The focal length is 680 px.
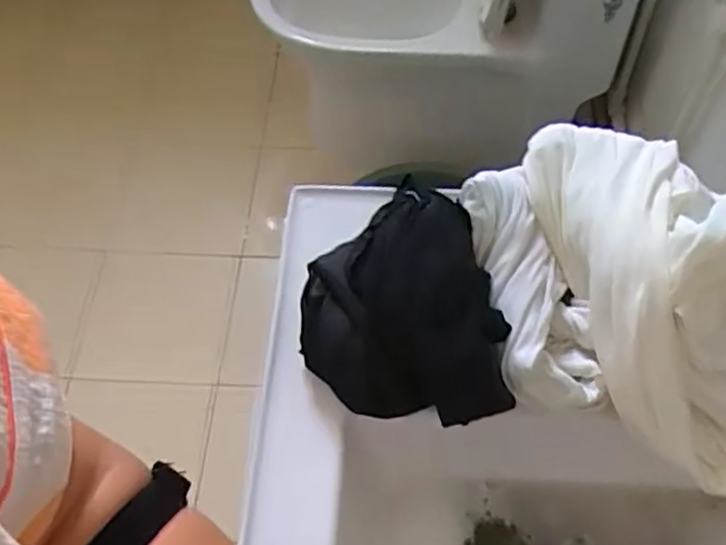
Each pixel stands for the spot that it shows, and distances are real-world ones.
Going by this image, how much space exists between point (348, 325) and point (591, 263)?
0.564 feet

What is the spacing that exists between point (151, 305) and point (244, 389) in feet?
1.224

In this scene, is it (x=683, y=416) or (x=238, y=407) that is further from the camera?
(x=238, y=407)

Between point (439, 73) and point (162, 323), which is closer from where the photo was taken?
point (439, 73)

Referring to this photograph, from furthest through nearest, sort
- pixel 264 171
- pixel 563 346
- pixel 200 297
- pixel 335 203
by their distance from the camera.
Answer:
pixel 264 171 → pixel 200 297 → pixel 335 203 → pixel 563 346

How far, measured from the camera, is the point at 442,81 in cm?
125.3

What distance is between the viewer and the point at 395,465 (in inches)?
21.75

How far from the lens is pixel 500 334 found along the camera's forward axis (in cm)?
46.3

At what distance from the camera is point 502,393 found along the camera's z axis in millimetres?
459

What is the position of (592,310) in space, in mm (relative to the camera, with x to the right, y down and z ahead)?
(156, 25, 451)

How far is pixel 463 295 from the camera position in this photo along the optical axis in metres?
0.464

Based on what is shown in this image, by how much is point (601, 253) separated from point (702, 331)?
8.3 centimetres

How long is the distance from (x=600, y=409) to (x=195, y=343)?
1233 millimetres

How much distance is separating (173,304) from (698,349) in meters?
1.303

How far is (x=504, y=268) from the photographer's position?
485 millimetres

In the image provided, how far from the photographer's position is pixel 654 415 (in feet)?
1.420

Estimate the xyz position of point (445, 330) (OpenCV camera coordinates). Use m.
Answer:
(0.057, 0.040, 0.463)

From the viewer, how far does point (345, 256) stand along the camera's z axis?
0.510 m

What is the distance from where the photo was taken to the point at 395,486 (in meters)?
0.541

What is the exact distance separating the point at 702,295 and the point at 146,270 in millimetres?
1319

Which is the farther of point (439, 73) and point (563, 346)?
point (439, 73)

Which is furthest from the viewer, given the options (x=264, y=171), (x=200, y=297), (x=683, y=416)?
(x=264, y=171)

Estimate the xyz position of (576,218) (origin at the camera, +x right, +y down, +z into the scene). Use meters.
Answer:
(0.151, -0.038, 0.473)
